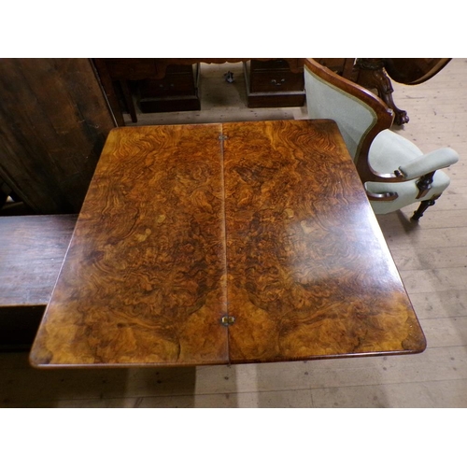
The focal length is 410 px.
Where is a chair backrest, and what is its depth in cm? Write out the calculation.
Position in the image: (346, 109)
Endpoints: (304, 59), (370, 176)
Span in the image = √((370 - 304)² + (176 - 59)²) = 134 px
Physical span ≈ 54.5 cm
Distance from the camera = focal length × physical span / span in the image = 410 × 54.5 / 134 = 166.8 cm
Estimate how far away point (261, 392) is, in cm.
179.2
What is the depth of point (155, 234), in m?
1.384
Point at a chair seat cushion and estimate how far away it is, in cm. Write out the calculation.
Position in the image: (389, 162)
Endpoints: (379, 134), (413, 202)
Span in the image = √((413 - 379)² + (202 - 134)²) = 76 px
Physical span ≈ 37.1 cm
Distance from the camera = focal length × physical span / span in the image = 410 × 37.1 / 76 = 200.1 cm
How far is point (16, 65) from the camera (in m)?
1.516
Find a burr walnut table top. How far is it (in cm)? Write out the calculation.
Position in the image: (226, 255)
Endpoints: (63, 263), (386, 247)
Span in the image = √((386 - 63)² + (263 - 247)²) = 323 px
Physical span ≈ 105.4 cm
Distance from the camera = focal length × physical span / span in the image = 410 × 105.4 / 323 = 133.8 cm
